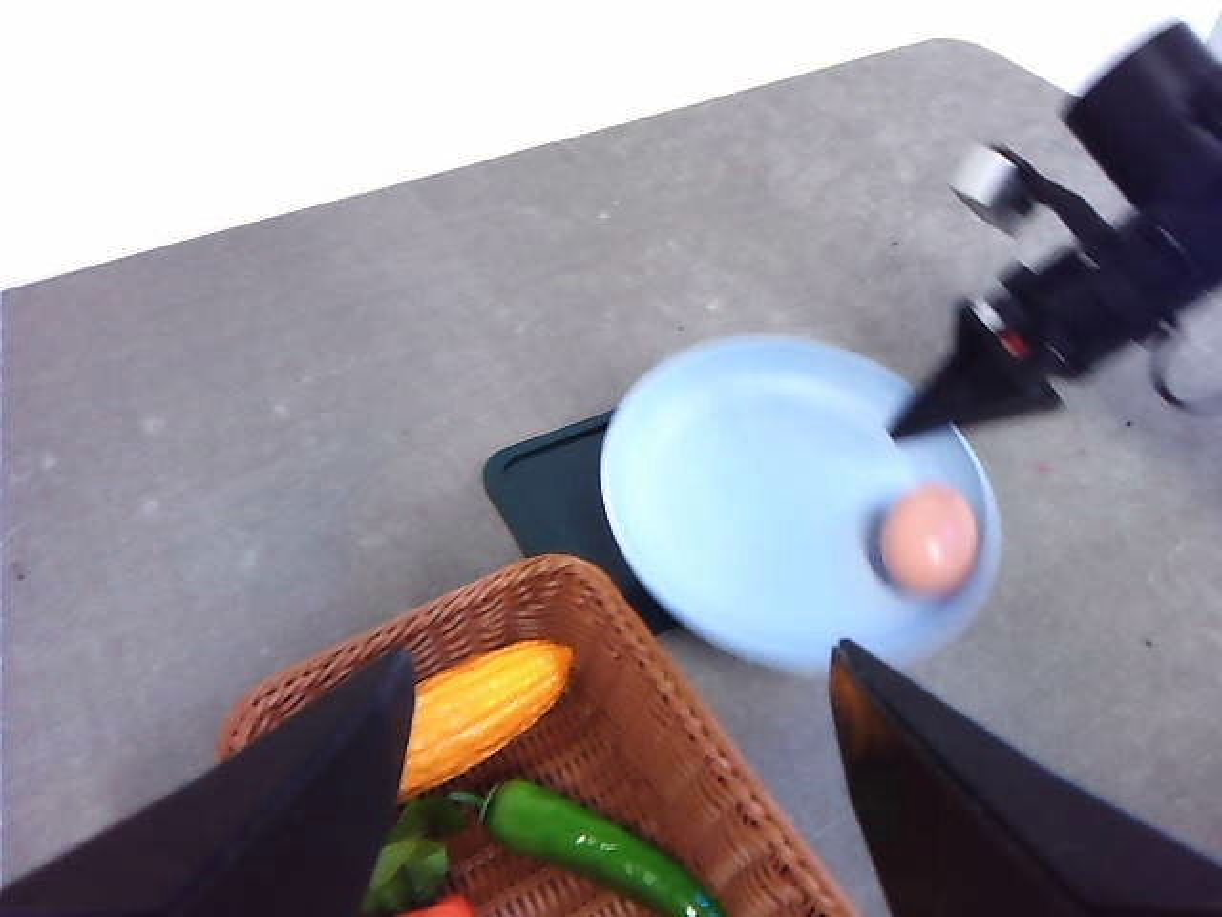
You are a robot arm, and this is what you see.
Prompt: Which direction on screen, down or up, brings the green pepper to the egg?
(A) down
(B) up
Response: (B) up

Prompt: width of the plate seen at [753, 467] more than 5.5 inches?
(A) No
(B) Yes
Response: (B) Yes

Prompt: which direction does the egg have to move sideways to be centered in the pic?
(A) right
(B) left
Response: (B) left

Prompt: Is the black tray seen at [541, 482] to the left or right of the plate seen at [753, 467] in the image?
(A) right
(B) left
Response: (B) left

